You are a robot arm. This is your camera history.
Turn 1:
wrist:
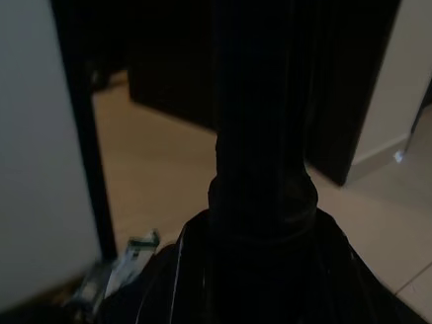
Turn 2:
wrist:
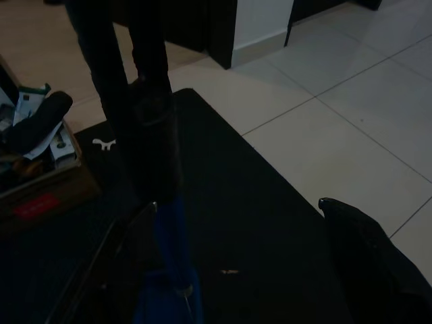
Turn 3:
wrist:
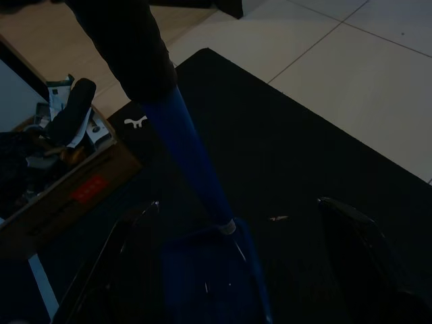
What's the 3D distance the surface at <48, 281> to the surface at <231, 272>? 48.3 centimeters
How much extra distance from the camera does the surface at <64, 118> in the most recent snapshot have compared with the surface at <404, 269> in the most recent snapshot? 70.2 centimeters
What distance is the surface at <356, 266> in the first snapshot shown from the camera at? 7.4 centimeters
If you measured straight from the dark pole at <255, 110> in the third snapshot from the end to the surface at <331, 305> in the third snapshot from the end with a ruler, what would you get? 3.5 centimeters
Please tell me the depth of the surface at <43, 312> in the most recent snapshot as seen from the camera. 67.7 centimeters
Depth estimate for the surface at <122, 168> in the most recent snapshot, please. 78.8 centimeters
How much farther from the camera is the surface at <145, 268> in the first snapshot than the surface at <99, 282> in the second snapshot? 70.3 centimeters
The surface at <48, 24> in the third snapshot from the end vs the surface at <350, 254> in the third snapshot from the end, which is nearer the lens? the surface at <350, 254> in the third snapshot from the end
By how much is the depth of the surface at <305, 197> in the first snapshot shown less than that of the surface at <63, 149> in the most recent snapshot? 66.5 centimeters
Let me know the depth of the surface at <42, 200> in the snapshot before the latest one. 68.3 centimeters
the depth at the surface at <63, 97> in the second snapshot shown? 74.3 centimeters
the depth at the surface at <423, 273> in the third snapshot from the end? 106.5 centimeters
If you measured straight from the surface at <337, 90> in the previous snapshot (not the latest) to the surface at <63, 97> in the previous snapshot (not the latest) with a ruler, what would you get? 109.0 centimeters
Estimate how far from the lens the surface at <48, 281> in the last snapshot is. 71.6 centimeters
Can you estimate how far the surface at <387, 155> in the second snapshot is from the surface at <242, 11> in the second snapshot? 78.3 centimeters
